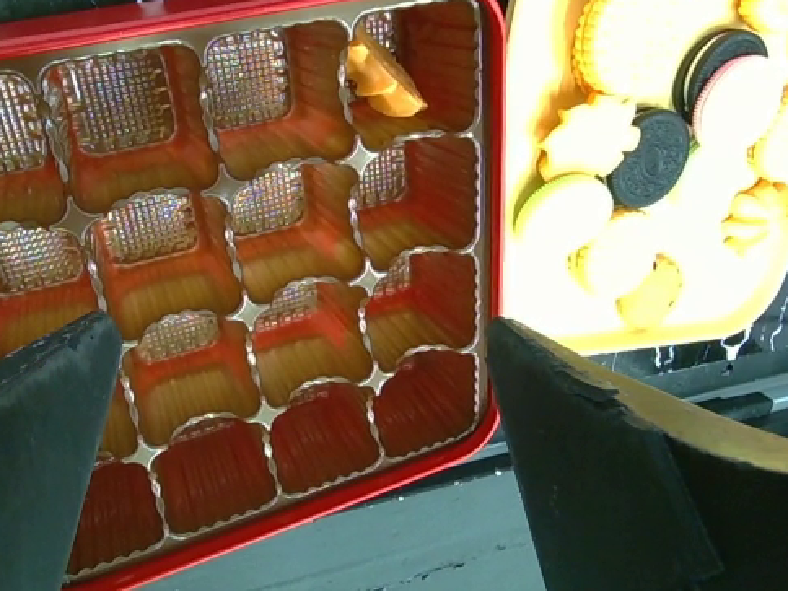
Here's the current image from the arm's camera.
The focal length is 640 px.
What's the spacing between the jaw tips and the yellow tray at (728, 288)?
Approximately 321 millimetres
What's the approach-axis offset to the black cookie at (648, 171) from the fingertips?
Approximately 131 millimetres
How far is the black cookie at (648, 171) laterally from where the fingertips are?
Right 154 millimetres
